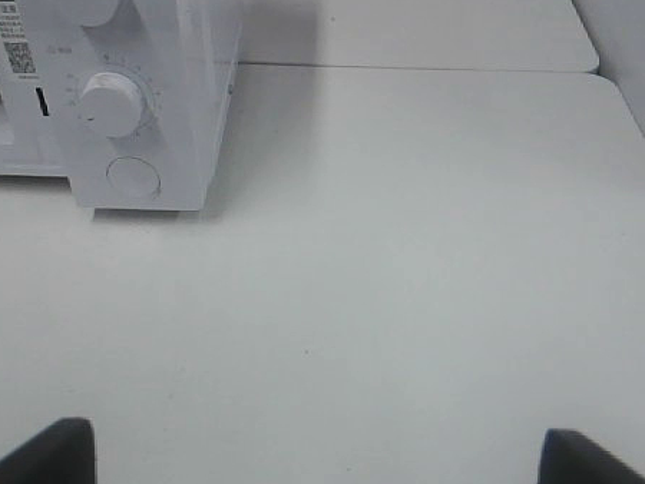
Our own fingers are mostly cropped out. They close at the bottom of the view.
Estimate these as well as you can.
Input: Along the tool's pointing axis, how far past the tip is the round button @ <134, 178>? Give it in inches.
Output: 15.6in
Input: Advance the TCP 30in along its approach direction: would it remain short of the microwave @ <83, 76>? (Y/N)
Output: N
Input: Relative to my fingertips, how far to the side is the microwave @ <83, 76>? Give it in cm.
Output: left 14.1cm
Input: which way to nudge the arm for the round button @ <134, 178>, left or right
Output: left
